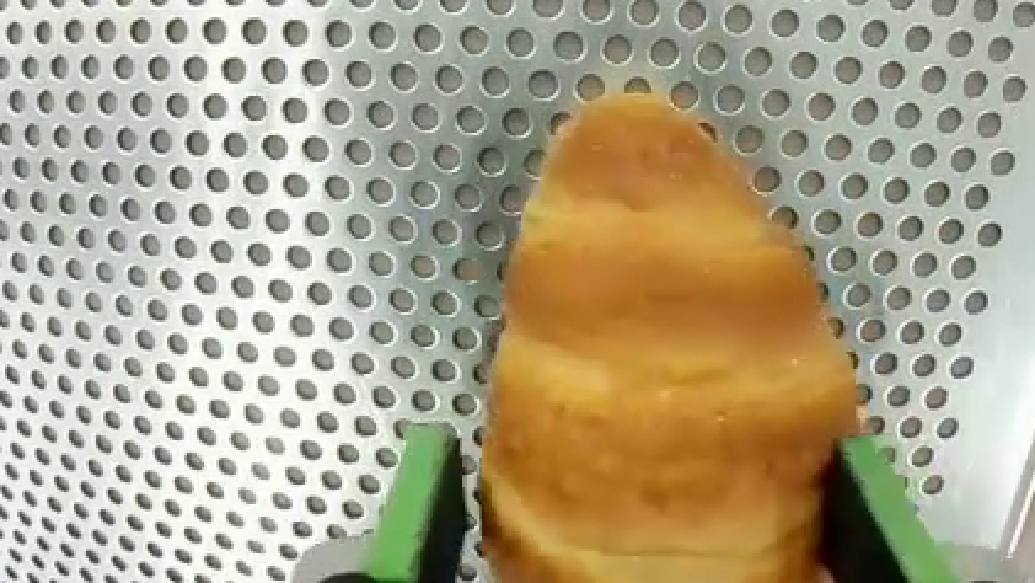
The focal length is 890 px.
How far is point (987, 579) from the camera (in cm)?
9.8
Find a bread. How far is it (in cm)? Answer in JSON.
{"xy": [674, 387], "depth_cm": 12.4}
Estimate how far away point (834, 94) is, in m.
0.153
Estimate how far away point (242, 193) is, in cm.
15.5
